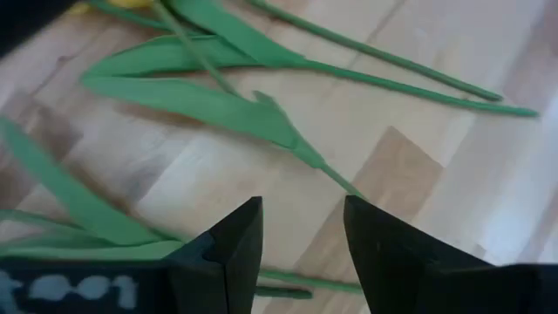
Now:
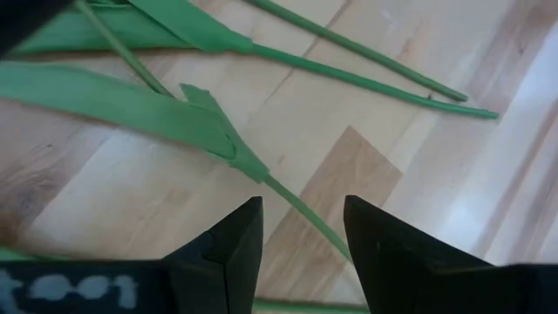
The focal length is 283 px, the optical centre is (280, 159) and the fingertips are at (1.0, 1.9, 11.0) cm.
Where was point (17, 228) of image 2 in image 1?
[128, 206]
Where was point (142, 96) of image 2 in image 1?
[221, 98]
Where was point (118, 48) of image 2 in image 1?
[205, 66]
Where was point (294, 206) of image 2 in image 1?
[348, 191]
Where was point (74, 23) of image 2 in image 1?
[179, 50]
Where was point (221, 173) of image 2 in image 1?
[285, 162]
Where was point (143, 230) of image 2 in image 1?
[219, 211]
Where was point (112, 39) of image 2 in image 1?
[203, 60]
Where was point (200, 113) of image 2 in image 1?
[265, 110]
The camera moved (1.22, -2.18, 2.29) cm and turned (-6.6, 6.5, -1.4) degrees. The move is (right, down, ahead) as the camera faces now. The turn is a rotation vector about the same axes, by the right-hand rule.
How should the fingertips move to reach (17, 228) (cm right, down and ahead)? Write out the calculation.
Same point in image 1: (128, 206)
Lens distortion: small
Without the rotation = (128, 206) rotated by (6.6, -6.5, 1.4) degrees = (85, 171)
Disparity in x = 85 - 17 = 68 px
Pixels from centre = 85 - 280 = -195 px
Depth = (focal length * move right - pixels from centre * move ahead) / disparity = (283 * 1.22 - (-195) * 2.29) / 68 = (345.26 - (-446.55)) / 68 = 791.81 / 68 = 11.6 cm
Right of the camera = (x - centre x) * depth / focal length = (17 - 280) * 11.6 / 283 = -10.8 cm
Down from the camera = (y - centre y) * depth / focal length = (228 - 159) * 11.6 / 283 = 2.8 cm
Offset = (right, down, depth) - fingertips = (-10.8, 2.8, 11.6) - (1.0, 1.9, 11.0) = (-11.8, 0.9, 0.6) cm
Between the fingers? no
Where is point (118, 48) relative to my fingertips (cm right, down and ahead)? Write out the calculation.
Same point in image 1: (205, 66)
Lens distortion: small
Without the rotation = (205, 66) rotated by (6.6, -6.5, 1.4) degrees = (168, 21)
Disparity in x = 168 - 118 = 50 px
Pixels from centre = 168 - 280 = -112 px
Depth = (focal length * move right - pixels from centre * move ahead) / disparity = (283 * 1.22 - (-112) * 2.29) / 50 = (345.26 - (-256.48)) / 50 = 601.74 / 50 = 12.0 cm
Right of the camera ≈ -7.0 cm
Down from the camera ≈ -4.8 cm
Offset = (right, down, depth) - fingertips = (-7.0, -4.8, 12.0) - (1.0, 1.9, 11.0) = (-8.0, -6.7, 1.0) cm
Between the fingers? no
